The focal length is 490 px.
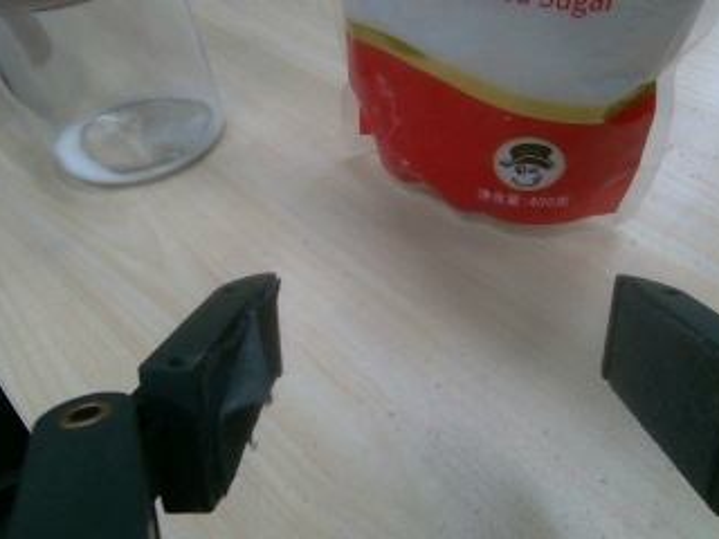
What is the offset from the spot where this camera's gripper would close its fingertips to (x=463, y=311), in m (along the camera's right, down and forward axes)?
(0.019, 0.008, 0.057)

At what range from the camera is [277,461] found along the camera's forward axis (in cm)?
14.2

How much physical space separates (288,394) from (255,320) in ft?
0.250

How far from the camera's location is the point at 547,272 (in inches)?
6.86

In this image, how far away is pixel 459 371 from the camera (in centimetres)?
15.4

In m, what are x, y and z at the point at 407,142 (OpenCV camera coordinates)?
(0.018, -0.046, 0.175)

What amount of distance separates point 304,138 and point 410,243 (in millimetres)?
84

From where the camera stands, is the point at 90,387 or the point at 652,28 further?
the point at 90,387

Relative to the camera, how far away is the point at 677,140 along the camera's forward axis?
0.213 m

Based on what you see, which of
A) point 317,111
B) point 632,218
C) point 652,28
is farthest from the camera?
point 317,111

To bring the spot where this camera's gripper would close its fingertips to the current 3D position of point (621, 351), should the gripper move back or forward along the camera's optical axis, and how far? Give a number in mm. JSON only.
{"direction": "back", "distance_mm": 19}

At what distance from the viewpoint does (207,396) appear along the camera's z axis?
0.067 meters

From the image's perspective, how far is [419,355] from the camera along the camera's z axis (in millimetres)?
159

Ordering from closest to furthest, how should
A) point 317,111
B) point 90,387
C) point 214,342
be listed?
point 214,342 < point 90,387 < point 317,111

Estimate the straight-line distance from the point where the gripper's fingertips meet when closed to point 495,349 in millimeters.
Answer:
57

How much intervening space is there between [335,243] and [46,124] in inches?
4.98

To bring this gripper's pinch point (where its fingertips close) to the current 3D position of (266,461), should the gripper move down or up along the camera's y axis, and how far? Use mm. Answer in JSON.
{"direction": "down", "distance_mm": 49}

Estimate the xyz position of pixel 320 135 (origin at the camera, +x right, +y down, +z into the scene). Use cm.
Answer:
(-1.8, -6.4, 23.7)

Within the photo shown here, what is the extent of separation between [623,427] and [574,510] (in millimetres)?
30

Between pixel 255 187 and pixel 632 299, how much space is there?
0.166 meters

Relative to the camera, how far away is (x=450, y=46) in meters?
0.137

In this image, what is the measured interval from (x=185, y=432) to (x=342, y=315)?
0.352 feet

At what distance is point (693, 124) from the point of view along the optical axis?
0.718ft

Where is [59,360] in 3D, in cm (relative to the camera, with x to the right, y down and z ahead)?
(-10.0, 3.1, 17.2)

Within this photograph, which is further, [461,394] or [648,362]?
[461,394]

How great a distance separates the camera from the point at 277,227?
0.201m

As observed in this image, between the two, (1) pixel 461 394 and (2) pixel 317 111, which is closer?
(1) pixel 461 394
